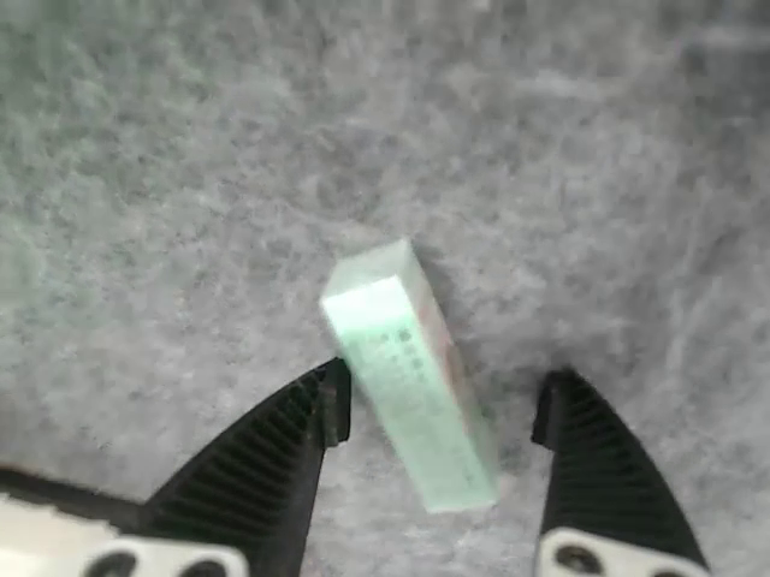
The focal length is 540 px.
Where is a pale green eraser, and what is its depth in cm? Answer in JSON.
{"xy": [415, 385], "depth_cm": 10.7}
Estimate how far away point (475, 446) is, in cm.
11.6
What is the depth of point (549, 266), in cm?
10.8
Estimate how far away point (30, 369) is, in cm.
13.3
